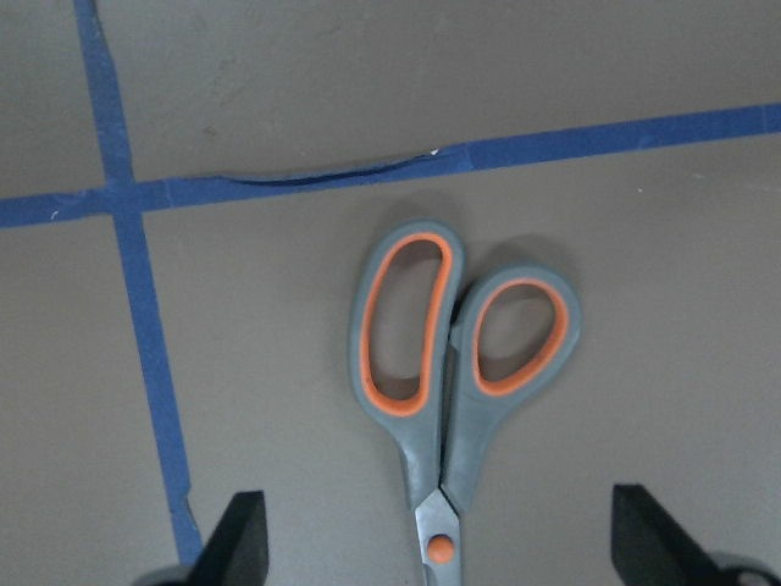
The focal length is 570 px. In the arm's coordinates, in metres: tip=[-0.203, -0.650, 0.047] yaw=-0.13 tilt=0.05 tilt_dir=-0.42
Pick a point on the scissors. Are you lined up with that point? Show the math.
Scissors: at (441, 464)
Spot straight below the gripper: (423, 447)
Offset right in the image ≈ 0.007 m
Offset up in the image ≈ -0.008 m
Image right, in the arm's axes = (cos(yaw), sin(yaw)) = (cos(-0.13), sin(-0.13)) = (0.992, -0.130)
Image up, in the arm's axes = (-sin(yaw), cos(yaw)) = (0.130, 0.992)
Move = offset right × image right + offset up × image up = 0.007 × (0.992, -0.130) + (-0.008) × (0.130, 0.992) = (0.006, -0.009) m
Target = tip + move = (-0.203, -0.650) + (0.006, -0.009) = (-0.197, -0.659) m
Distance to move = √(0.006² + (-0.009)²) = 0.011 m
Lined up (within 0.02 m)? 0.011 < 0.02, so yes
